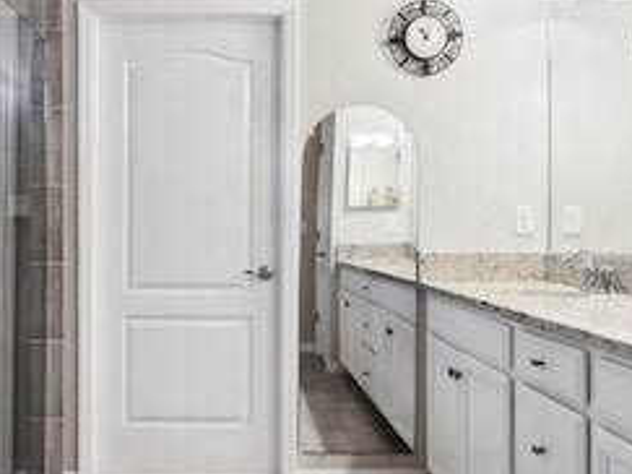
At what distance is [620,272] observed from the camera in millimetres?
2820

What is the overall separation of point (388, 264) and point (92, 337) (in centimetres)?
131

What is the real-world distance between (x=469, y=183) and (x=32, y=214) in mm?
1866

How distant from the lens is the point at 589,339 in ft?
5.57

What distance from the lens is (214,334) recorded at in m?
3.26

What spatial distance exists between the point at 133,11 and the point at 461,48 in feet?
4.62

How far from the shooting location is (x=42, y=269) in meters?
3.09

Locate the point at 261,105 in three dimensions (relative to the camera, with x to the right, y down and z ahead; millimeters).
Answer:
(-251, -570, 3284)

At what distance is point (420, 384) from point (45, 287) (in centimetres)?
165

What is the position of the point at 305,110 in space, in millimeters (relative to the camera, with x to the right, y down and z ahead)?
(-58, -535, 3235)

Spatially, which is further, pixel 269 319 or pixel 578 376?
pixel 269 319

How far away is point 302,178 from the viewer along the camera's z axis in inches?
127

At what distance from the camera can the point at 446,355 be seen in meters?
2.83

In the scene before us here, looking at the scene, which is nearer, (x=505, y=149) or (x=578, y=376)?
(x=578, y=376)

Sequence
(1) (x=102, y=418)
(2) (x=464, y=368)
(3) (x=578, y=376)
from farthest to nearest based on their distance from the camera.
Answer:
(1) (x=102, y=418)
(2) (x=464, y=368)
(3) (x=578, y=376)

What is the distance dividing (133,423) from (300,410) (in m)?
0.73

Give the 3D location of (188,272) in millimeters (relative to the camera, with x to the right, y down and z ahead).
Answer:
(-568, 156, 3244)

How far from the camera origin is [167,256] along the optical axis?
3234 millimetres

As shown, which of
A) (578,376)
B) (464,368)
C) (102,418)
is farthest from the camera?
(102,418)

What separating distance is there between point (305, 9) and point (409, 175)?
840mm

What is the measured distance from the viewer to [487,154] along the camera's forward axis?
334 cm

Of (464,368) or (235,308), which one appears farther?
(235,308)

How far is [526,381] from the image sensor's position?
81.0 inches
